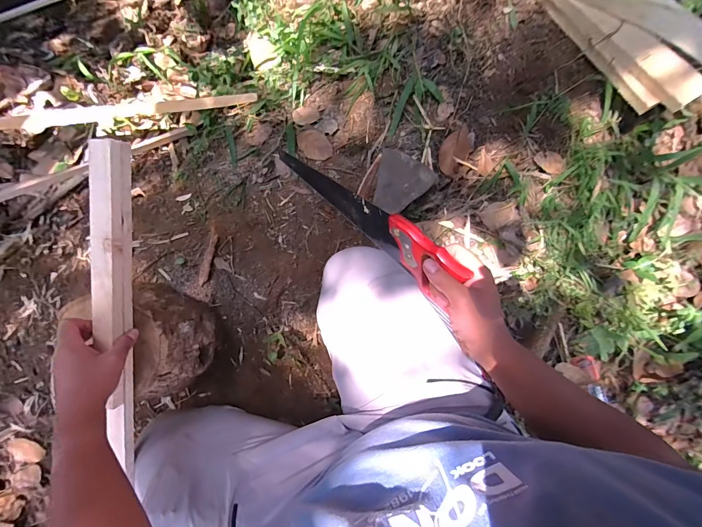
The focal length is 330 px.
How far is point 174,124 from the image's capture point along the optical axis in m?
1.003

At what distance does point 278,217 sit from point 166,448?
475 mm

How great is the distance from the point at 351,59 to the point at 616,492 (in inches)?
32.99

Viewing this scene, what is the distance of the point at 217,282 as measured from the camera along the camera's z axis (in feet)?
2.344

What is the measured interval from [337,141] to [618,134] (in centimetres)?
60.0

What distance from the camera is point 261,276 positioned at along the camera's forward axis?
0.722 m

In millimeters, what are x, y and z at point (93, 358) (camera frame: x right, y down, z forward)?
(-345, 127, 443)

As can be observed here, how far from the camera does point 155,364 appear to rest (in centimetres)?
54.7

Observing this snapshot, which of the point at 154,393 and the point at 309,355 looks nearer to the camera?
the point at 154,393

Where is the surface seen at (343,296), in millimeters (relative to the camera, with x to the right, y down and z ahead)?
(-13, 57, 572)

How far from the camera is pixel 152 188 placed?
32.74 inches

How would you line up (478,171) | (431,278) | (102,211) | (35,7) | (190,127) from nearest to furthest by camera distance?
(431,278) < (102,211) < (478,171) < (190,127) < (35,7)

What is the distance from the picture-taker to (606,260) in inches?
29.74

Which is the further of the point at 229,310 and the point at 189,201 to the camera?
the point at 189,201

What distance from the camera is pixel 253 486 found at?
1.589 ft

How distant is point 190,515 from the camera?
0.476m

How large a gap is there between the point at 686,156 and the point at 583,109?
21.6 centimetres

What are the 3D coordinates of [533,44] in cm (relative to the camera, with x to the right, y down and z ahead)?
(37.6, -45.2, 68.2)

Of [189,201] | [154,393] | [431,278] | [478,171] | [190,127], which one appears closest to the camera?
[431,278]

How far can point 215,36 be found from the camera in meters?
1.179

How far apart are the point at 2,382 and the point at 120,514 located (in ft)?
1.868

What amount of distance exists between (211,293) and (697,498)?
0.726 meters

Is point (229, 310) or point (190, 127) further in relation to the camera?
point (190, 127)
